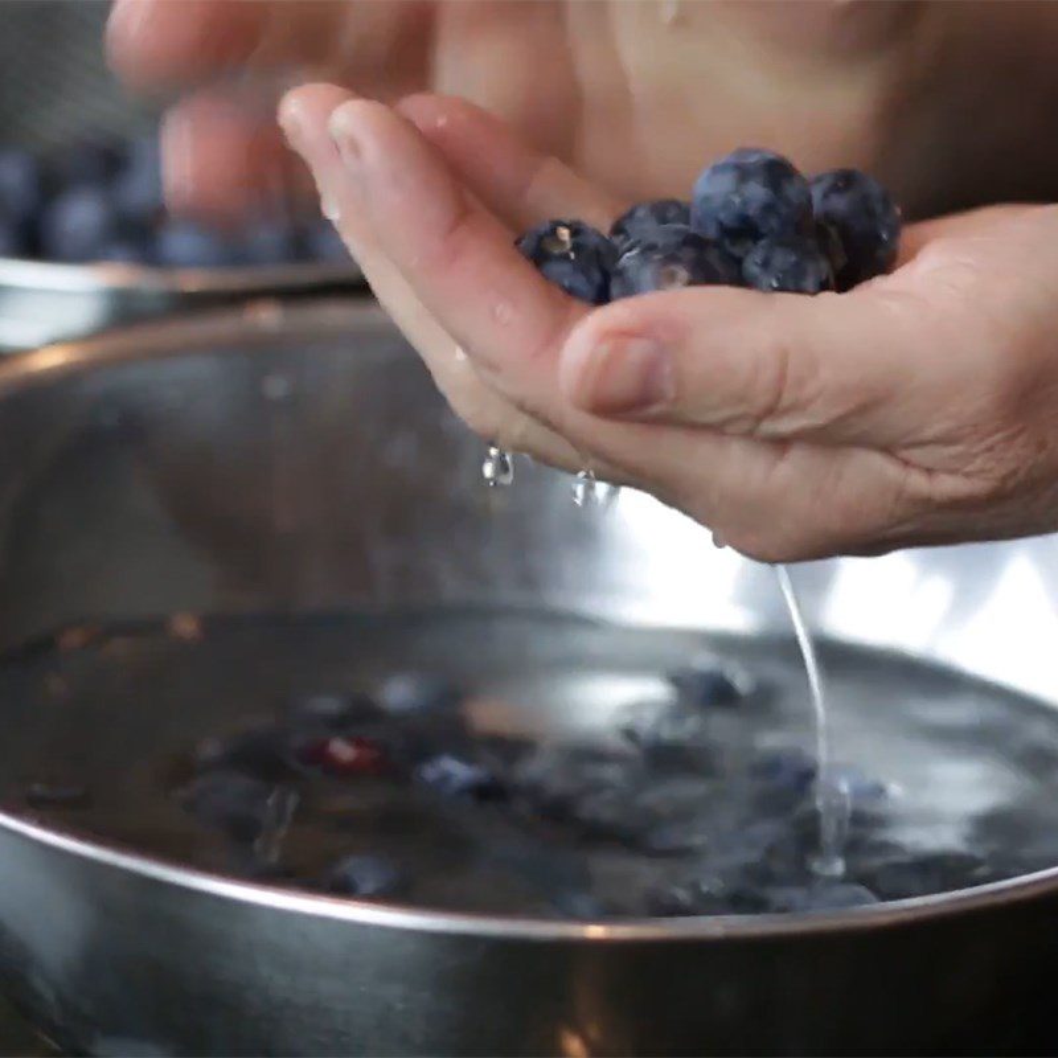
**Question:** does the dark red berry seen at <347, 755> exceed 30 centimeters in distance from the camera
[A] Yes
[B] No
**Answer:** [A] Yes

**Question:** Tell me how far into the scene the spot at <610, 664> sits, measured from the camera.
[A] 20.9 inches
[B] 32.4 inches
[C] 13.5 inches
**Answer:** [A] 20.9 inches

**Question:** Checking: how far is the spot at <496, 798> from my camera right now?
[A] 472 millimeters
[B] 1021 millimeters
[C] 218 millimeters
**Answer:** [A] 472 millimeters

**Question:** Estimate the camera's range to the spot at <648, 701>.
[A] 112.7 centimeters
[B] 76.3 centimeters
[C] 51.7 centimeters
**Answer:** [C] 51.7 centimeters

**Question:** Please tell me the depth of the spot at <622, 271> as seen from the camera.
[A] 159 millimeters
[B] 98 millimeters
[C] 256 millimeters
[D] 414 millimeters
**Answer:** [D] 414 millimeters

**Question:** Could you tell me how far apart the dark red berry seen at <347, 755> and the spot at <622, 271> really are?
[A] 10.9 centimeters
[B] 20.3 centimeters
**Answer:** [A] 10.9 centimeters

